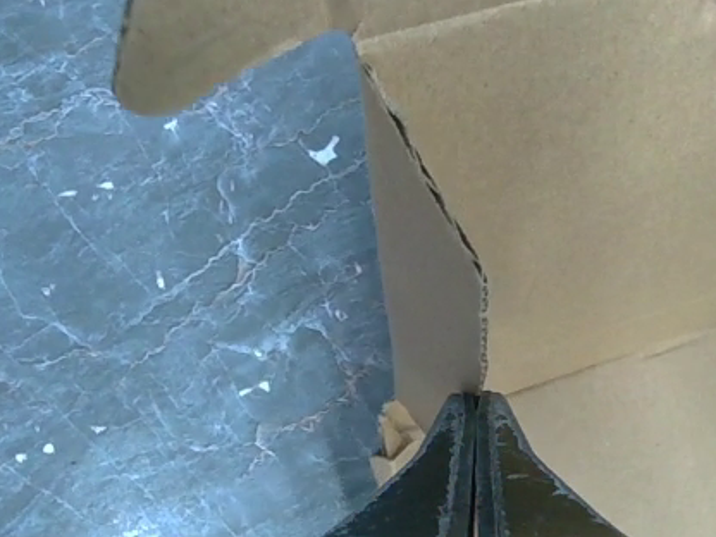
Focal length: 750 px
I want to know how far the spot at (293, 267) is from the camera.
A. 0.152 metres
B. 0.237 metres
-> B
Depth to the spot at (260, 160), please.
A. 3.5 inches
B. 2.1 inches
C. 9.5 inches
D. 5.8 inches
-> C
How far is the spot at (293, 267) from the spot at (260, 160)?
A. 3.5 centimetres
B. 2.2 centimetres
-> A
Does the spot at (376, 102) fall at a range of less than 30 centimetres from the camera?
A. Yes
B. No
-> A
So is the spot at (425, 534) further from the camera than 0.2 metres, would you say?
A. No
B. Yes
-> A
